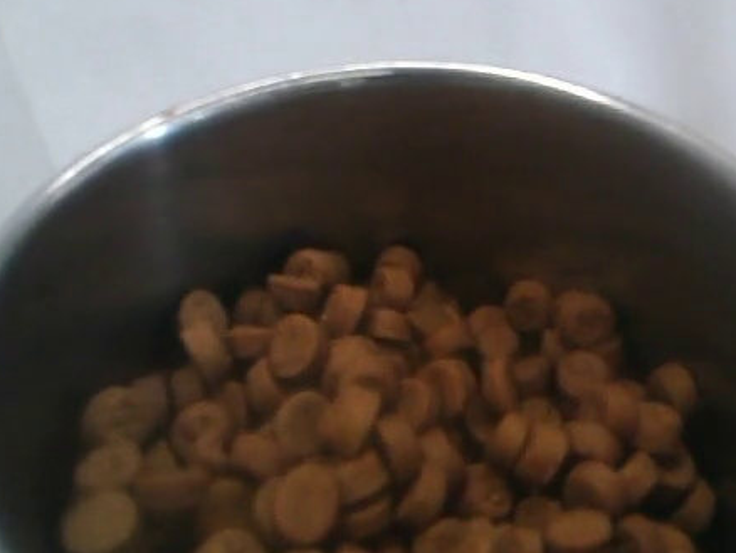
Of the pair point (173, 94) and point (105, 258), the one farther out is point (173, 94).
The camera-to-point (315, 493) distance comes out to 3 in.
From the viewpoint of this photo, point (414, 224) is 5 in away.
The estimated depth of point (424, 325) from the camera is 4 in.
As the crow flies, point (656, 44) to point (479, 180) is 13 in.
